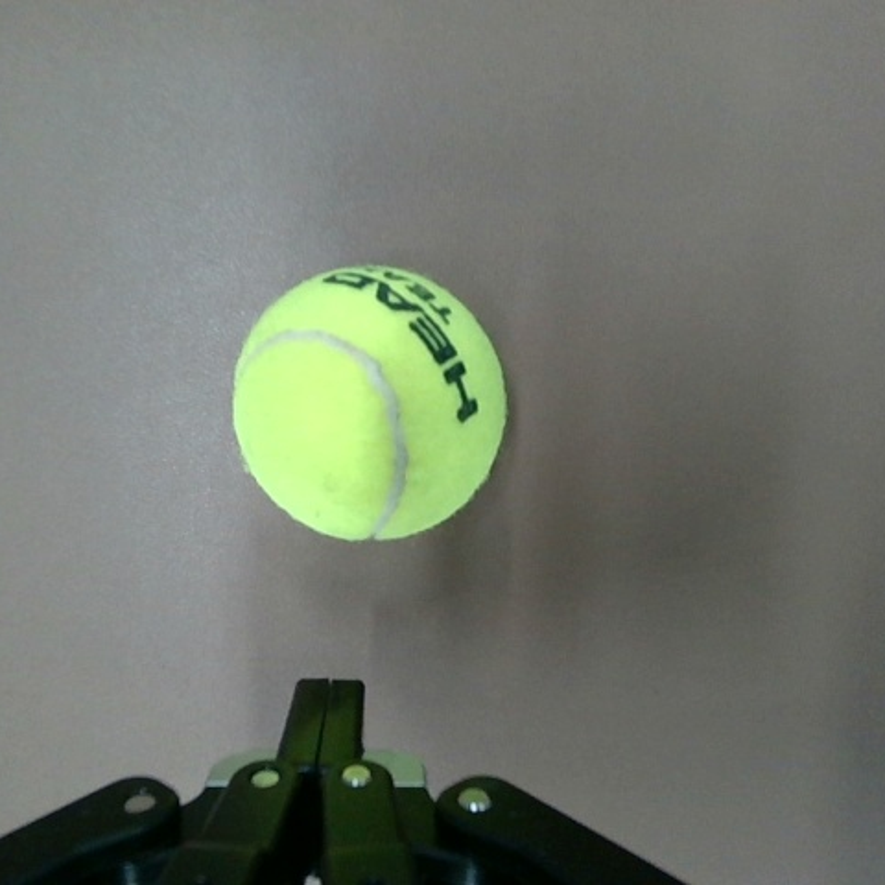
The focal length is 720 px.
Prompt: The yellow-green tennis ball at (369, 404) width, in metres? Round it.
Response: Best guess: 0.06 m.

